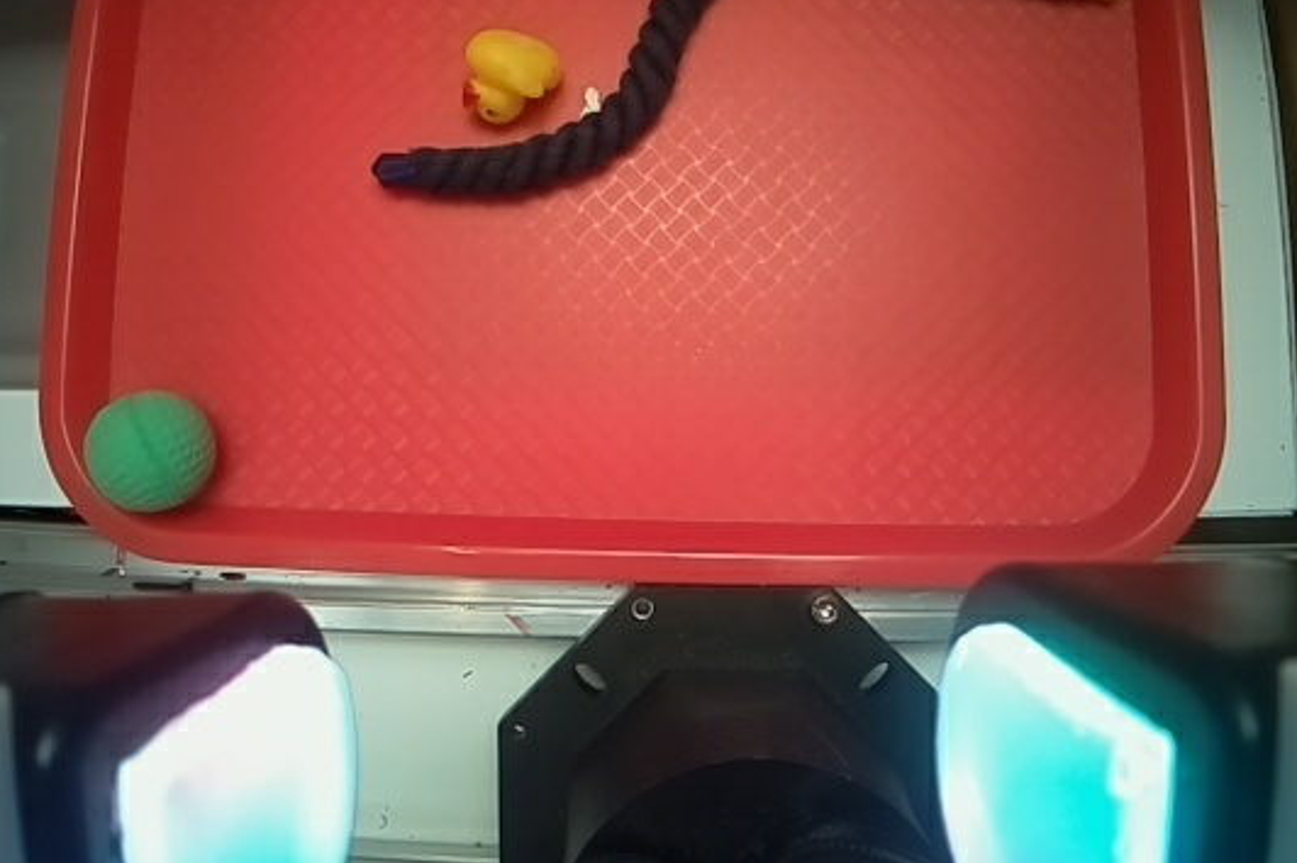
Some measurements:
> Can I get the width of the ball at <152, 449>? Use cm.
4.5 centimeters
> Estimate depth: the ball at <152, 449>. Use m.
0.271 meters
